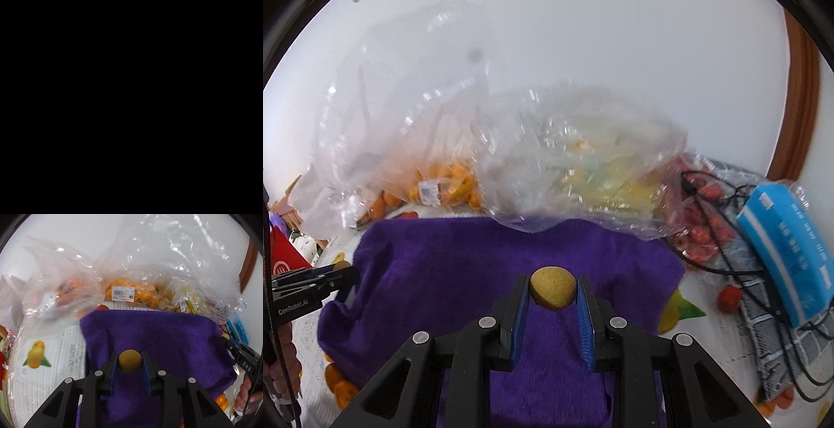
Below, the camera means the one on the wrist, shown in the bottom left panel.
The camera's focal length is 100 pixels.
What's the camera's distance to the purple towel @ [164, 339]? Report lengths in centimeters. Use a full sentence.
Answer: From the lens, the purple towel @ [164, 339] is about 20.4 centimeters away.
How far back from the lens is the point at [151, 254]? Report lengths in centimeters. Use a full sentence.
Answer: The z-distance from the camera to the point at [151, 254] is 16.6 centimeters.
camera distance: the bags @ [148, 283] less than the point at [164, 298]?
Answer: yep
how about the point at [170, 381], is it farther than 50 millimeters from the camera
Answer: yep
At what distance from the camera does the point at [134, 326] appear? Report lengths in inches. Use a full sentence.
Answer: The estimated depth of the point at [134, 326] from the camera is 8.0 inches.
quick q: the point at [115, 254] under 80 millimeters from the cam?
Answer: nope
